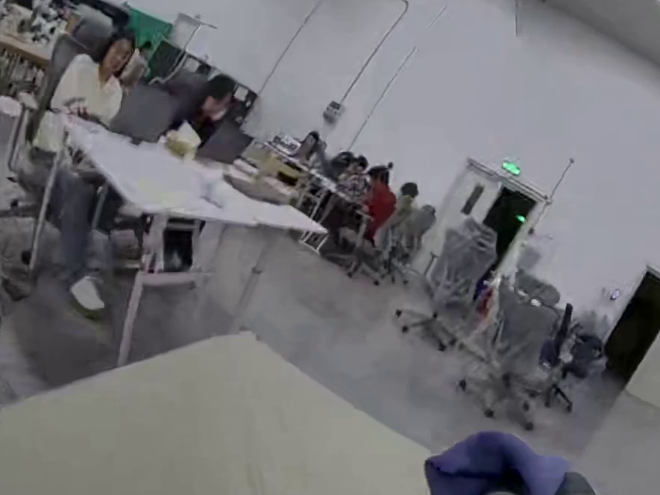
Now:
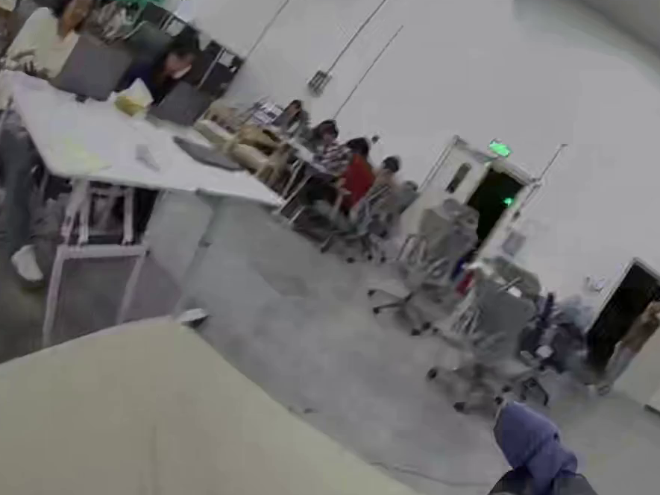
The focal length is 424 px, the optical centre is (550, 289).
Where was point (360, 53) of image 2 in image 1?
[370, 83]
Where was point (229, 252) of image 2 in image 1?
[271, 279]
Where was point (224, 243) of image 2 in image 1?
[269, 270]
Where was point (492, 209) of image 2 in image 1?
[508, 227]
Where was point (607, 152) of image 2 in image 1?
[614, 165]
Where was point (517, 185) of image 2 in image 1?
[530, 202]
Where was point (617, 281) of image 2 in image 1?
[632, 290]
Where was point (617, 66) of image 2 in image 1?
[619, 82]
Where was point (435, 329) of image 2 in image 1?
[461, 344]
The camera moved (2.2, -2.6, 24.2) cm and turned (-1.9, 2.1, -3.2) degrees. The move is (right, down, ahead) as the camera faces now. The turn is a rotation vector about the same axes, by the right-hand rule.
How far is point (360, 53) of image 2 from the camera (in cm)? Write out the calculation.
Match in image 1: (370, 83)
Lens distortion: too large to triangulate
Estimated depth ≈ 588.6 cm
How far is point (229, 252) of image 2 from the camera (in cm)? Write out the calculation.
Match in image 1: (271, 279)
Lens distortion: too large to triangulate
Estimated depth ≈ 258.6 cm
